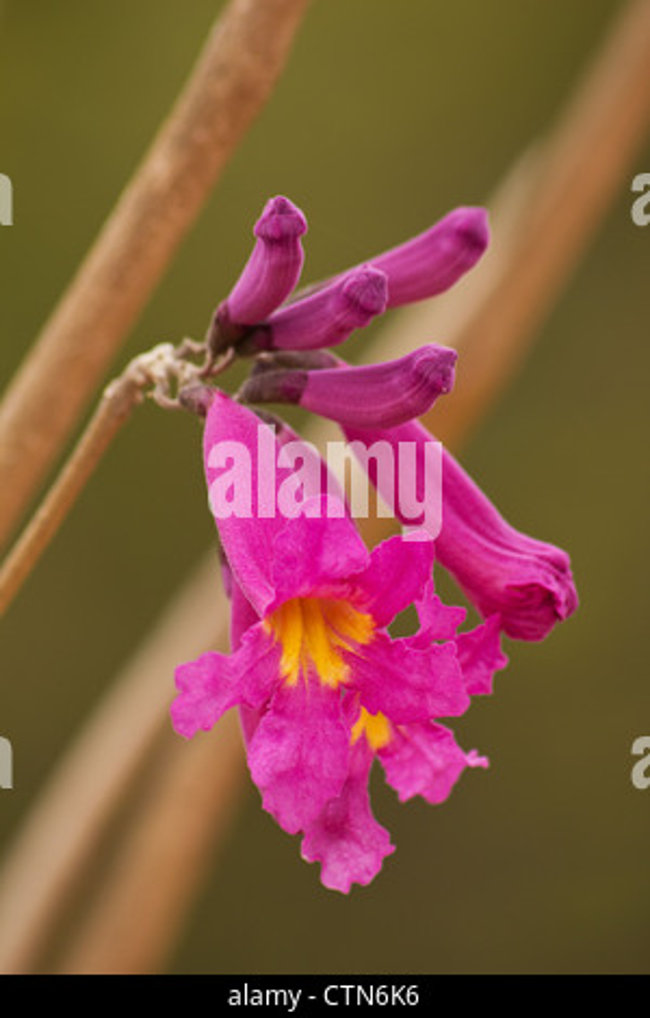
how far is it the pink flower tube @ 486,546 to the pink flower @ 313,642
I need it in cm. About 3.4 cm
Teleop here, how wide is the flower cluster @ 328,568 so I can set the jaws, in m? About 0.045 m
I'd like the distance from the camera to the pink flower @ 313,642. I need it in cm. About 25.5 cm
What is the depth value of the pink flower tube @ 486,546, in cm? About 27.6 cm
